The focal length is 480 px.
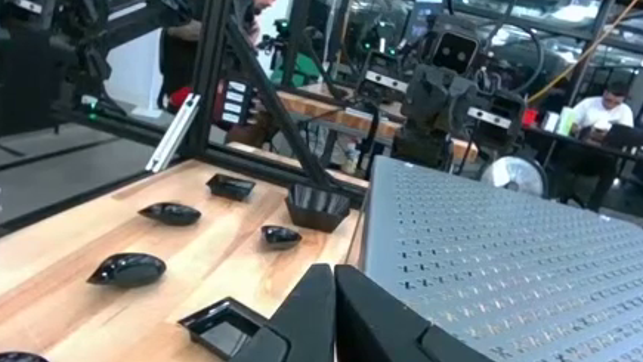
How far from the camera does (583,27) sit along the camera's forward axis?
12.196 ft

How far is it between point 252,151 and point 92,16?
34.3 cm

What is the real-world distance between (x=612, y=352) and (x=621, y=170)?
432.3 cm

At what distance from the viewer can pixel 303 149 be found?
0.771 m

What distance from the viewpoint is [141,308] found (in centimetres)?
38.6

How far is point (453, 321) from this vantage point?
18.0 cm

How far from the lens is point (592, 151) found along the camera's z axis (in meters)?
3.813

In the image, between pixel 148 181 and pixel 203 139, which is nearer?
pixel 148 181

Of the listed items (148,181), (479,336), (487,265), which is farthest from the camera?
(148,181)

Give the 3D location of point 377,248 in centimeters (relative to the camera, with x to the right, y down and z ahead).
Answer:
(2.7, 3.3, 23.0)

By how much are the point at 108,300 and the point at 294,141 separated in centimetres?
43.8

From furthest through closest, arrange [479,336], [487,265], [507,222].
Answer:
[507,222]
[487,265]
[479,336]

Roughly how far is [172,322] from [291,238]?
0.216 metres

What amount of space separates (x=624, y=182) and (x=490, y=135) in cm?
400.3

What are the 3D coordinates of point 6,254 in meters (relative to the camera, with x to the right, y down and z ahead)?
(-0.280, 0.065, 0.406)

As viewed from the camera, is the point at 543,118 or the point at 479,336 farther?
the point at 543,118

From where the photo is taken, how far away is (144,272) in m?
0.418

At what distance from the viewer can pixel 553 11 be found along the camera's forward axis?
3.716 meters

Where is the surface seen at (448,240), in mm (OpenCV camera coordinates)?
(70, 33, 267)

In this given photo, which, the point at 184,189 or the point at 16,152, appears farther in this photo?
the point at 16,152

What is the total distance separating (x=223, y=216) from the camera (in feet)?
2.009

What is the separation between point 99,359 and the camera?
31.8 centimetres

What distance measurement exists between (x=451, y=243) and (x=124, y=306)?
272mm
